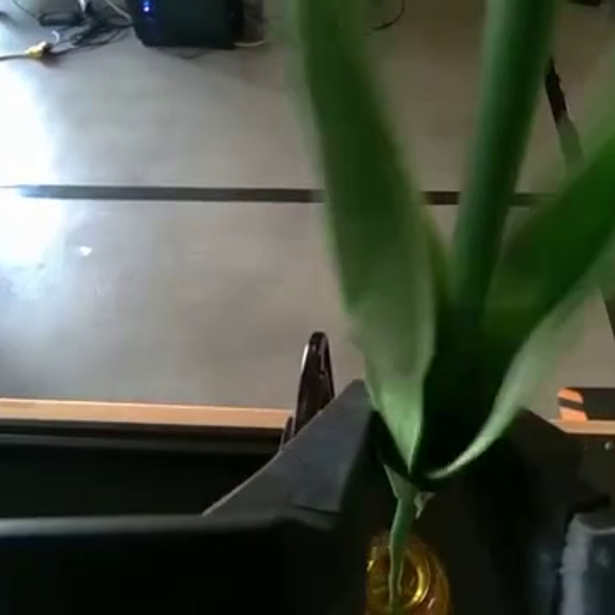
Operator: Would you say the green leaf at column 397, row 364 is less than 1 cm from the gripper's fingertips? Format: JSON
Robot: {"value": false}
